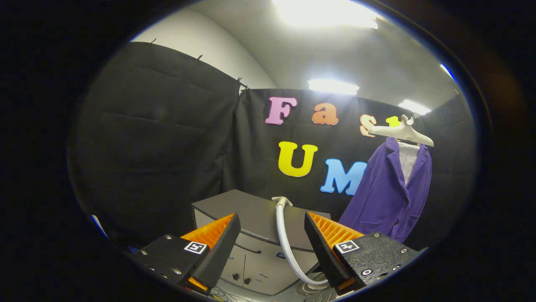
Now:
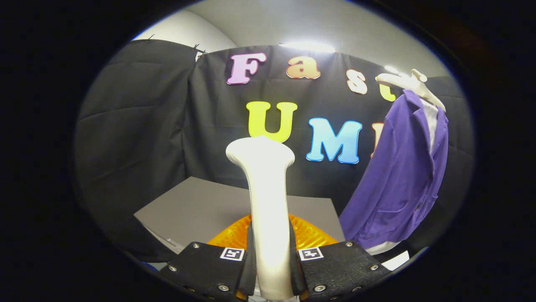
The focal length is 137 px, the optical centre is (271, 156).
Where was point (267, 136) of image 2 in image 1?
[292, 170]
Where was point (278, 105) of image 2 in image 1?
[303, 147]
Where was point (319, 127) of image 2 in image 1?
[333, 166]
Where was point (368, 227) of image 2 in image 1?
hidden
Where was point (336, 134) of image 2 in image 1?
[346, 172]
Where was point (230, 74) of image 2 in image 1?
[267, 115]
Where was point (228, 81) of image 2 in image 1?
[266, 121]
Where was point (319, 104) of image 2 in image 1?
[335, 147]
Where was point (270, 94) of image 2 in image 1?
[298, 136]
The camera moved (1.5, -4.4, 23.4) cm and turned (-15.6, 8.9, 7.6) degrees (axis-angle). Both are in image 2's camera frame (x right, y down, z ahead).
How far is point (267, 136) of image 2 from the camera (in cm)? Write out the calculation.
In image 1: (292, 170)
Lens distortion: small
With the camera's turn undone = (292, 170) rotated by (15.6, -8.9, -7.6) degrees = (270, 131)
Disparity in y = 131 - 136 = -5 px, too small to triangulate
Depth ≈ 86.6 cm
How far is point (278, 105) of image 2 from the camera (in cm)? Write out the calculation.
In image 1: (303, 147)
Lens distortion: too large to triangulate
Depth ≈ 82.1 cm
